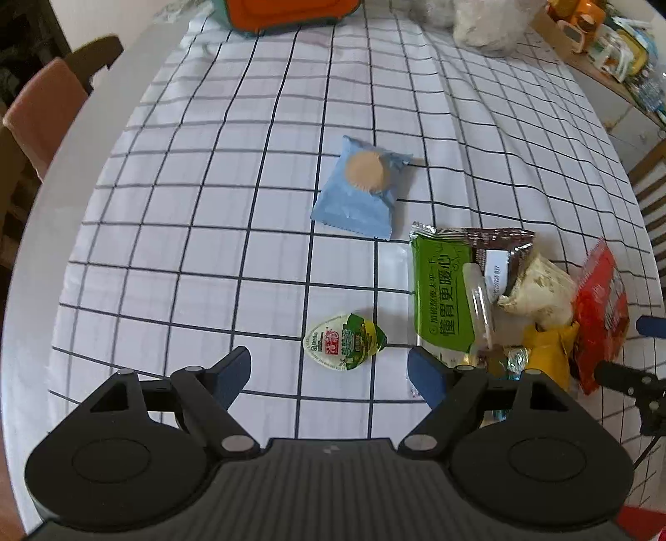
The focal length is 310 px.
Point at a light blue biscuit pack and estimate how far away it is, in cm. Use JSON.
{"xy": [343, 205], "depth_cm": 22.7}
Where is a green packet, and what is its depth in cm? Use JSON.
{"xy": [341, 342], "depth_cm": 18.8}
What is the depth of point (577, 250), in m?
0.24
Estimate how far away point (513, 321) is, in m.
0.21
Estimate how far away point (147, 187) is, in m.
0.23
